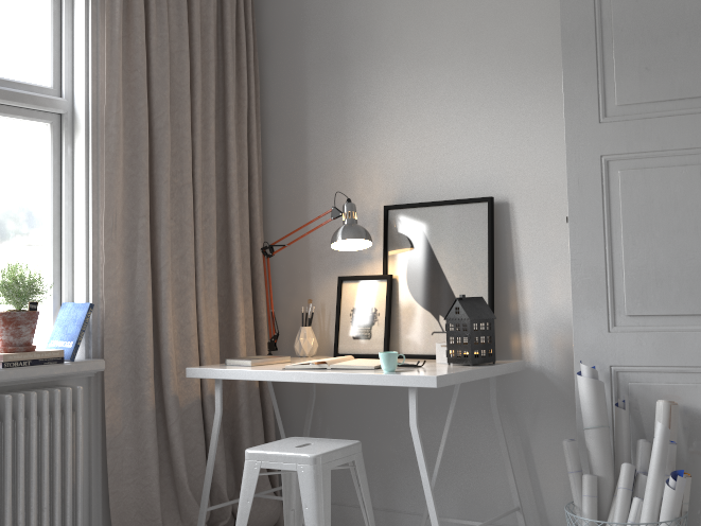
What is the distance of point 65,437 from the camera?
334cm

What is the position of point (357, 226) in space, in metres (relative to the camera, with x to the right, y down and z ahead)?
(0.03, -0.14, 3.68)

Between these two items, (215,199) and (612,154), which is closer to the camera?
(612,154)

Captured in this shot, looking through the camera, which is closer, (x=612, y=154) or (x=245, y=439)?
(x=612, y=154)

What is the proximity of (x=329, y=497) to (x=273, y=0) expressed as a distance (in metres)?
2.29

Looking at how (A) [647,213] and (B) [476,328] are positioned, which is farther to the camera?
(B) [476,328]

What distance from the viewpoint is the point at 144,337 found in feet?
11.8

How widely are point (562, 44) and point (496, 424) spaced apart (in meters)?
1.40

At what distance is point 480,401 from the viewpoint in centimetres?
361

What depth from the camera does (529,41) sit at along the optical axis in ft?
11.5

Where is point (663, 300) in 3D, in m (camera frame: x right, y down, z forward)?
(1.04, 0.13, 3.09)

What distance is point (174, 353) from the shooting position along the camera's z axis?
145 inches

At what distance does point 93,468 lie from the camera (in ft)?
11.7

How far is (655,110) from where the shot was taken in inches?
123

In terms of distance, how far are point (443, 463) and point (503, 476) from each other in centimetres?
26

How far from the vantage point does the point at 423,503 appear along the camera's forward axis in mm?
3759

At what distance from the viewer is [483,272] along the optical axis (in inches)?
139

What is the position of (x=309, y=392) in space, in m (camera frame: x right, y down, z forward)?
(-0.18, 0.56, 4.10)

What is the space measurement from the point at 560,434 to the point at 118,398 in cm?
164

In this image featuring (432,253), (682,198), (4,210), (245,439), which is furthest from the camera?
(245,439)

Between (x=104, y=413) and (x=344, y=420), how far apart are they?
3.22 ft

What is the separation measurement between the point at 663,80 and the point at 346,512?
84.8 inches

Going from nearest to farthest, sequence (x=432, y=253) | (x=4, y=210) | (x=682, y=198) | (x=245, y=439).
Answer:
(x=682, y=198), (x=4, y=210), (x=432, y=253), (x=245, y=439)
